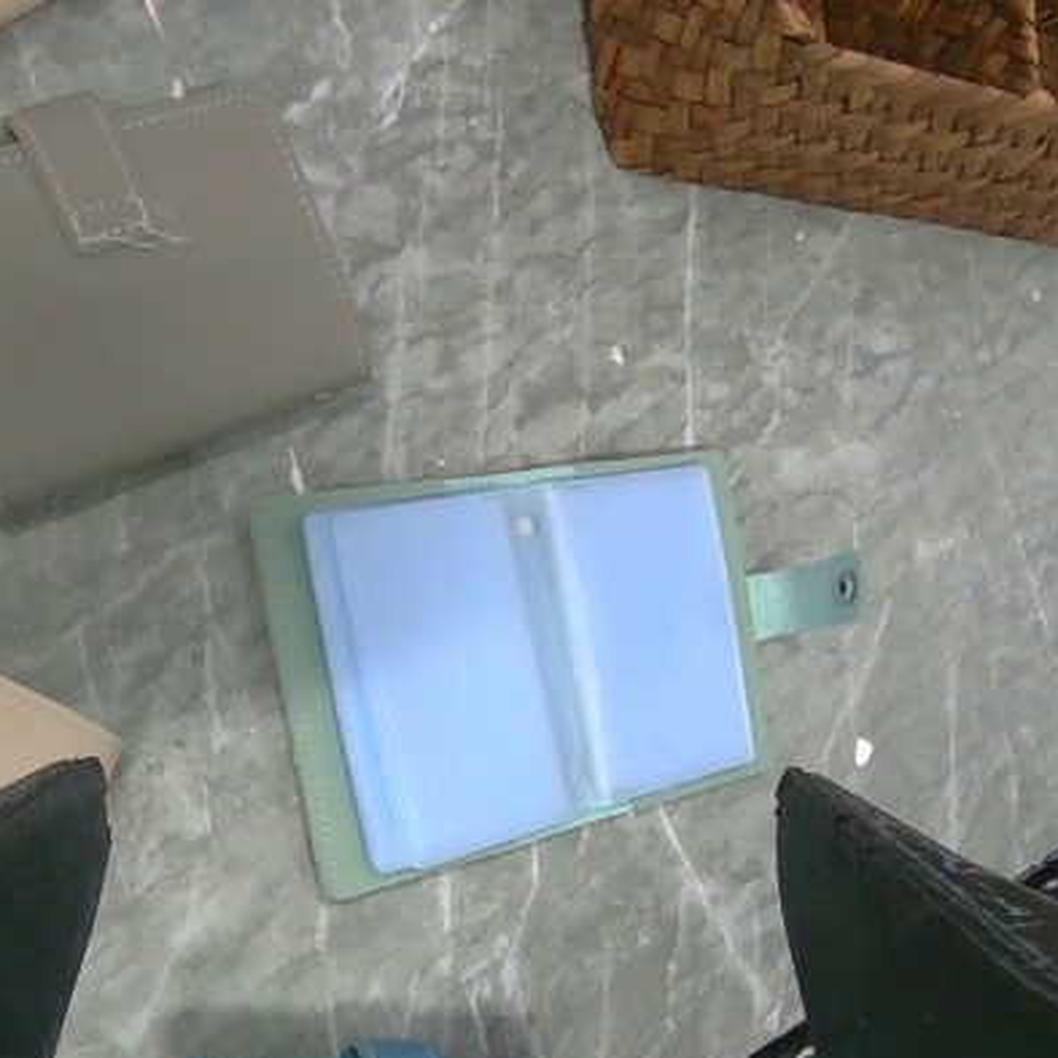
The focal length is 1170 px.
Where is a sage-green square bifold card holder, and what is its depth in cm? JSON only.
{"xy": [523, 617], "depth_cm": 32.7}
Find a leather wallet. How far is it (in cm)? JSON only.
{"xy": [95, 249], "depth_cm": 26.0}
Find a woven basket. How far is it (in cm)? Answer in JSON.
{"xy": [1029, 119], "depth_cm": 35.9}
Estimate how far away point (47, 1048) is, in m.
0.130
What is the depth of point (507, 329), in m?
0.344
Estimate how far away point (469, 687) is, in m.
0.316
